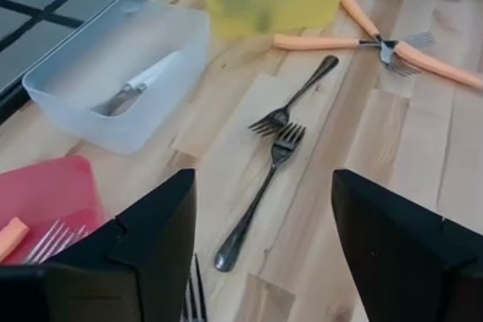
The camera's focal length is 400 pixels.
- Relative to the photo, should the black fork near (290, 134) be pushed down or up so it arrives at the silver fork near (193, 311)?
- Down
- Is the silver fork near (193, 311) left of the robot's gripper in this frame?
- Yes
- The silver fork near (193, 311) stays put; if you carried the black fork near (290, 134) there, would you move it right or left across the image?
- Left
